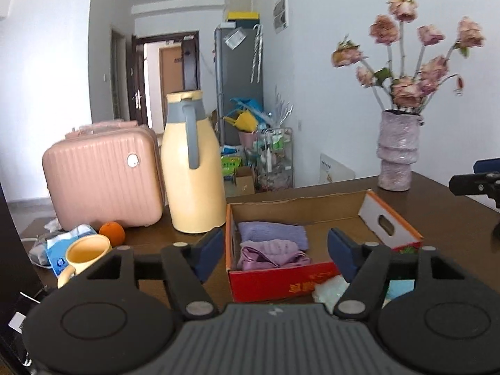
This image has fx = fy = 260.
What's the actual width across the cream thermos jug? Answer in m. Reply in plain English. I'd say 0.132 meters.
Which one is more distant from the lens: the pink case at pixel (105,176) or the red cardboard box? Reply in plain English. The red cardboard box is further away.
